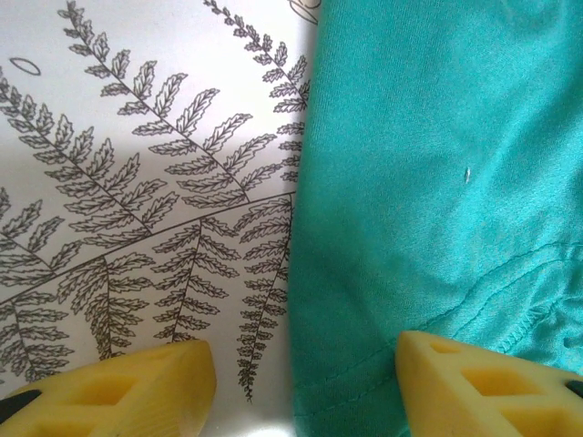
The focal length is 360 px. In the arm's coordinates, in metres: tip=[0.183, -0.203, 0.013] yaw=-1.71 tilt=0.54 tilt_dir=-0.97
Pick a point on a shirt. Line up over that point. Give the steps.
Shirt: at (438, 182)
Where the gripper would land: (294, 341)
Error right in the picture ≈ 0.046 m
Error up in the picture ≈ 0.043 m
Picture right, in the arm's axes = (cos(yaw), sin(yaw)) = (cos(-1.71), sin(-1.71)) = (-0.139, -0.990)
Picture up, in the arm's axes = (-sin(yaw), cos(yaw)) = (0.990, -0.139)
Move = error right × picture right + error up × picture up = 0.046 × (-0.139, -0.990) + 0.043 × (0.990, -0.139) = (0.036, -0.052) m
New position = tip + move = (0.183, -0.203) + (0.036, -0.052) = (0.219, -0.255) m
Length of the move = √(0.036² + (-0.052)²) = 0.063 m
Already lined up (within 0.02 m)? 0.063 ≥ 0.02, so no
